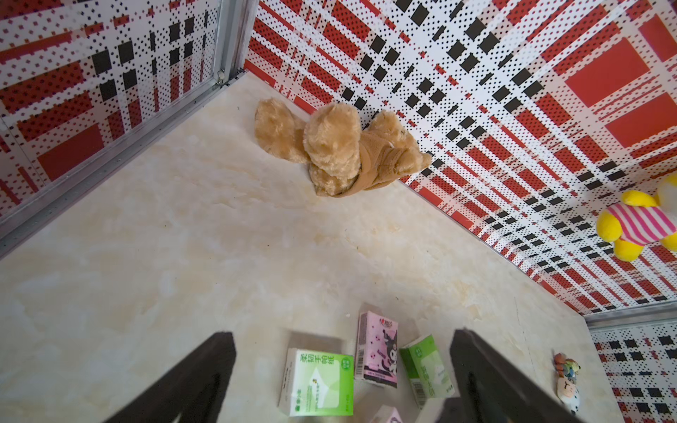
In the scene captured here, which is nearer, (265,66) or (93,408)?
(93,408)

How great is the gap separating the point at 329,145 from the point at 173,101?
1.063 feet

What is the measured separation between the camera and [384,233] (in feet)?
1.459

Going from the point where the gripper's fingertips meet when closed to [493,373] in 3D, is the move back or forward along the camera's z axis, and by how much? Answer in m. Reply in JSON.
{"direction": "back", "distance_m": 0.023}

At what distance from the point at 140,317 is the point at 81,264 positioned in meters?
0.070

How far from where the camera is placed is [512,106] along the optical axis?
0.429 meters

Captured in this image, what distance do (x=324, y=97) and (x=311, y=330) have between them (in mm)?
416

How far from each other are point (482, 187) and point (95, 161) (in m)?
0.700

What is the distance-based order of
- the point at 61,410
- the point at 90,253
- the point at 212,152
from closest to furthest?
the point at 61,410 → the point at 90,253 → the point at 212,152

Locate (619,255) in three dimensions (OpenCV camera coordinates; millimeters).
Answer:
(530, 83, 450)

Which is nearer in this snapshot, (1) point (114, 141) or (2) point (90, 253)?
(2) point (90, 253)

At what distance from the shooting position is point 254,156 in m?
0.375

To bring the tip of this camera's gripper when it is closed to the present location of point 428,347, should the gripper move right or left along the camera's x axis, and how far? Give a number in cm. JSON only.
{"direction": "right", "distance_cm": 12.5}

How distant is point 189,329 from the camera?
237mm

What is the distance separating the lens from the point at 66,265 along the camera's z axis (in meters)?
0.214

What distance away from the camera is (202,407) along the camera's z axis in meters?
0.080

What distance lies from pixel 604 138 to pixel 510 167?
0.142 m

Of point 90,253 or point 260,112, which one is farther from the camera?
point 260,112

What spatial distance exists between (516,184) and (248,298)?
1.919 ft

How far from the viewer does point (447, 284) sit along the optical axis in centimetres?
47.0

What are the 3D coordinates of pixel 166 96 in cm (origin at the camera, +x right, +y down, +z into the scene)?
(-27.9, -16.7, 37.9)

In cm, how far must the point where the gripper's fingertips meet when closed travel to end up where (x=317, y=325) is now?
22.9

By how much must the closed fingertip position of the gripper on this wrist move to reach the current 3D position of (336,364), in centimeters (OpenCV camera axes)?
(-0.5, 11.4, 17.1)

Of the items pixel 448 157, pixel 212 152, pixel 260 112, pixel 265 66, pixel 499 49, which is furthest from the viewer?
pixel 448 157

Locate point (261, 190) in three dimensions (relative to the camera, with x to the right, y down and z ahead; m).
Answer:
(-0.118, -0.025, 0.352)

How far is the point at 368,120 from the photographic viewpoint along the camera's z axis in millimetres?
516

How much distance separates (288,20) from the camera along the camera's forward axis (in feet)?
1.368
